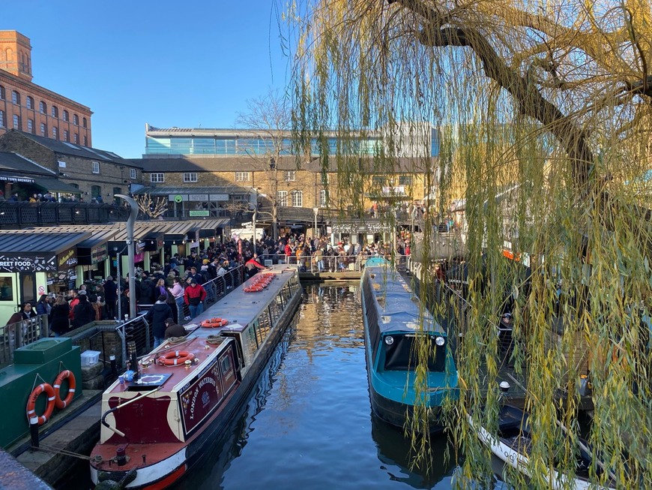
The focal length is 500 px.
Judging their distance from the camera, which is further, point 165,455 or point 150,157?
point 150,157

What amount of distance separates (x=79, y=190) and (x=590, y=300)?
34.1m

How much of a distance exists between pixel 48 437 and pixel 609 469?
26.1 feet

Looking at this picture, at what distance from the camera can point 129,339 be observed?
11.4 metres

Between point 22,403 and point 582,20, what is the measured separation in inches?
345

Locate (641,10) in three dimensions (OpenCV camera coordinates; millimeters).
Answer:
(2495, -1847, 3912)

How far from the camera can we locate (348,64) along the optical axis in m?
4.56

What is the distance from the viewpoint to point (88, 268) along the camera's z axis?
57.1ft

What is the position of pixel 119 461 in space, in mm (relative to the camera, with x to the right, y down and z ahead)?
(-3060, 3199, 7340)

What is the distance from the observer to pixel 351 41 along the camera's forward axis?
4.60m

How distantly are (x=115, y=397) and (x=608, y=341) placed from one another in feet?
23.7

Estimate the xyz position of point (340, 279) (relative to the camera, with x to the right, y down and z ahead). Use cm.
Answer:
(86, 202, 2908)

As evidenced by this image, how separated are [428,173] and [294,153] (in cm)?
135

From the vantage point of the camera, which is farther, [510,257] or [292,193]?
[292,193]

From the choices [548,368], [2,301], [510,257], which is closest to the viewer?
[548,368]

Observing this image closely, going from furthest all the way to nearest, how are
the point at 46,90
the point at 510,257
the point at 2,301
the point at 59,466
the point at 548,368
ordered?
the point at 46,90 → the point at 2,301 → the point at 59,466 → the point at 510,257 → the point at 548,368

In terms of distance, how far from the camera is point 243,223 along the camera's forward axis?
36.2 m

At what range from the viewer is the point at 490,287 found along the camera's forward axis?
405 centimetres

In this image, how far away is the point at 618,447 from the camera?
3.05 meters

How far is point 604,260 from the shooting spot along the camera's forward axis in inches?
123

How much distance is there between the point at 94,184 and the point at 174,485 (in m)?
34.3

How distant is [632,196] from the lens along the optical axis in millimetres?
3242

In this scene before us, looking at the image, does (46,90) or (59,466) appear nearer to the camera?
(59,466)
